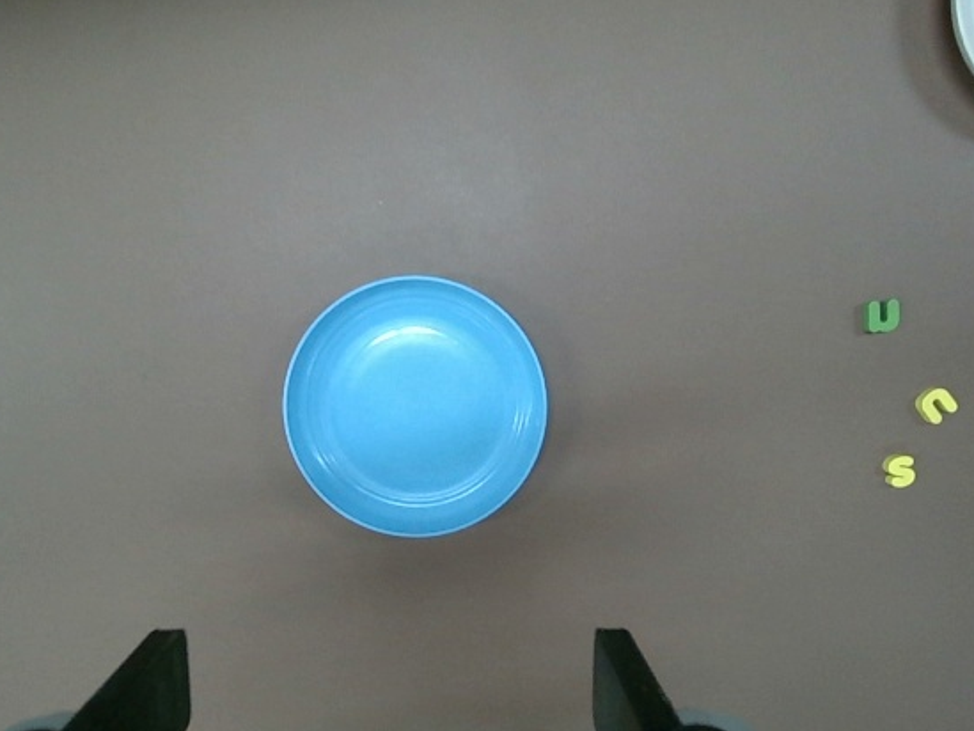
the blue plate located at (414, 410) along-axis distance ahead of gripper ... 0.369 m.
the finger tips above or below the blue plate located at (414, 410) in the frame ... Below.
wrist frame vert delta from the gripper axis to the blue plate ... Up by 0.009 m.
